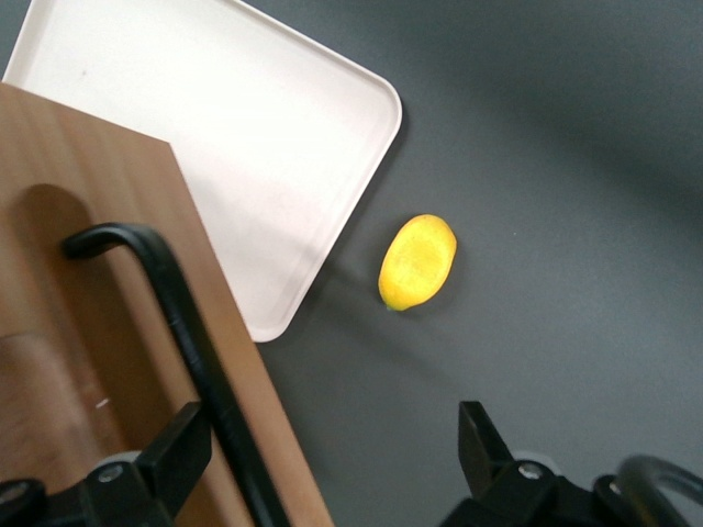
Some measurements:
Farther one, the spot at (682, 339) or the thin black bar handle @ (188, 331)? -> spot at (682, 339)
Farther one, the spot at (356, 186) or the spot at (482, 502)? -> spot at (356, 186)
Farther one, the spot at (472, 315) or the spot at (135, 141)? -> spot at (472, 315)
